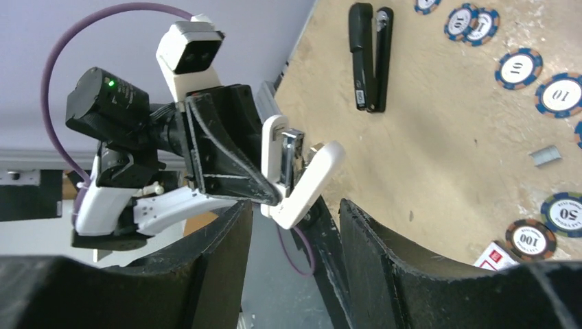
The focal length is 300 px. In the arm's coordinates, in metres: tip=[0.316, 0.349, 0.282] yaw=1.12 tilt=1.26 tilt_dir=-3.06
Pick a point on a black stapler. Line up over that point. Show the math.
Black stapler: at (370, 83)
Going straight down, the gripper lands at: (520, 216)
Error right in the picture: about -0.151 m
Error up in the picture: about 0.185 m
Picture right, in the arm's axes = (cos(yaw), sin(yaw)) = (cos(1.12), sin(1.12)) = (0.436, 0.900)
Picture up, in the arm's axes = (-sin(yaw), cos(yaw)) = (-0.900, 0.436)
Move = error right * picture right + error up * picture up = -0.151 * (0.436, 0.900) + 0.185 * (-0.900, 0.436) = (-0.232, -0.055) m
Goal = tip + move = (0.316, 0.349) + (-0.232, -0.055) = (0.084, 0.294) m
Length of the move = sqrt((-0.232)^2 + (-0.055)^2) = 0.238 m
Lined up before moving (within 0.02 m)? 0.238 >= 0.02, so no
